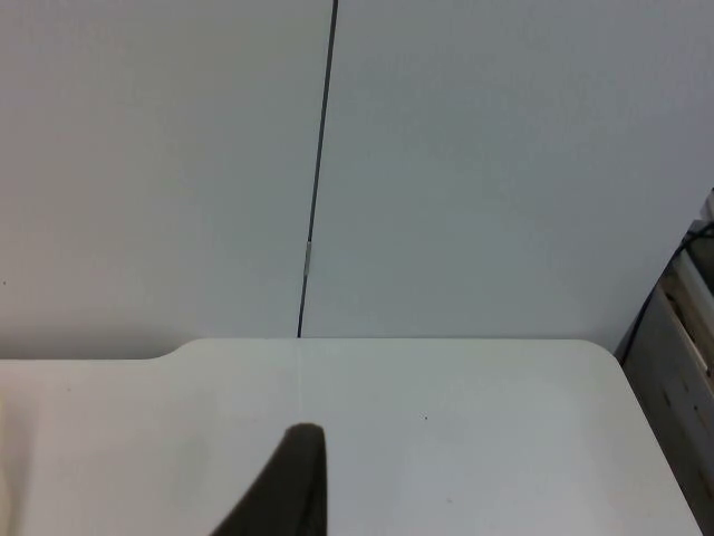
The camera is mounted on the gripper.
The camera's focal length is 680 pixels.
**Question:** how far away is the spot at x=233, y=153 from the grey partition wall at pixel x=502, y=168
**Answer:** 25.1 centimetres

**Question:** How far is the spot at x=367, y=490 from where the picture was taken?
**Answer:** 65.2 centimetres

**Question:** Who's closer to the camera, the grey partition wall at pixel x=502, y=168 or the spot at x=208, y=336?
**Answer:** the grey partition wall at pixel x=502, y=168

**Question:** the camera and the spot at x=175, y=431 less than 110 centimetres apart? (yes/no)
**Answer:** yes

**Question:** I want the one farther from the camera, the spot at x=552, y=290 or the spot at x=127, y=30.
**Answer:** the spot at x=552, y=290

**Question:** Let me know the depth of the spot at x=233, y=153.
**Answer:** 59.9 centimetres

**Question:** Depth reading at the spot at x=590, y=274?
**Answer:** 76.9 centimetres

